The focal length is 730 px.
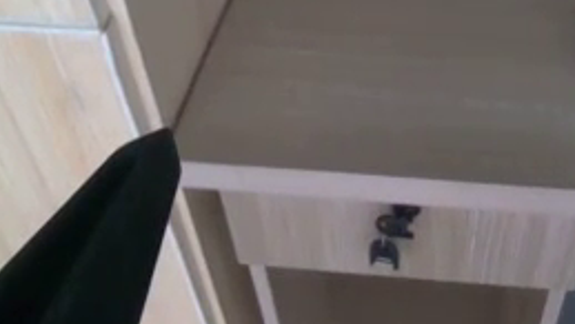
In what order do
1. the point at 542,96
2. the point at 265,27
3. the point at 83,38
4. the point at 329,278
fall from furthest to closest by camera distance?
the point at 329,278 > the point at 265,27 > the point at 542,96 > the point at 83,38

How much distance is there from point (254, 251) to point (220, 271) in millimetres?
71

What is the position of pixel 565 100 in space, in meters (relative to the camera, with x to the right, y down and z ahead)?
(0.216, -0.047, 0.549)

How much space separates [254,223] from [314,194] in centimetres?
7.7

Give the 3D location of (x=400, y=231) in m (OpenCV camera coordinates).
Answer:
(0.087, 0.055, 0.553)

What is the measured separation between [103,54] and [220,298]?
290 mm

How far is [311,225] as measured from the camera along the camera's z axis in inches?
22.90

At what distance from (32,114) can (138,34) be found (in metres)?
0.110

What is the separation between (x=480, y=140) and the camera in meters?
0.531

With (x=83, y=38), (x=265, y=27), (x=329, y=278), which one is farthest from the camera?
(x=329, y=278)

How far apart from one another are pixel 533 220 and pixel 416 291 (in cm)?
55.4

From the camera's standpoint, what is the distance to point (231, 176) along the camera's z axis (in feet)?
1.800

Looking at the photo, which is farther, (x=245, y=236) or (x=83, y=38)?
(x=245, y=236)

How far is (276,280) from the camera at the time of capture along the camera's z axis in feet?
2.377

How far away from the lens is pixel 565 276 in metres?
0.582

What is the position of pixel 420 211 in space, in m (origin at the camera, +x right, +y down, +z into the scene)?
(0.101, 0.039, 0.541)

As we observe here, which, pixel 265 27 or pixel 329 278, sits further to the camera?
pixel 329 278

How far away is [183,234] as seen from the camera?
0.624m

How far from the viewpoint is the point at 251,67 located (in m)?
0.609

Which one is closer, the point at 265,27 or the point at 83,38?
the point at 83,38

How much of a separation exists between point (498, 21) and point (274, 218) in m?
0.255

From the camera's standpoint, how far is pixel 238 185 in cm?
55.4

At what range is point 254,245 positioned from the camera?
625mm
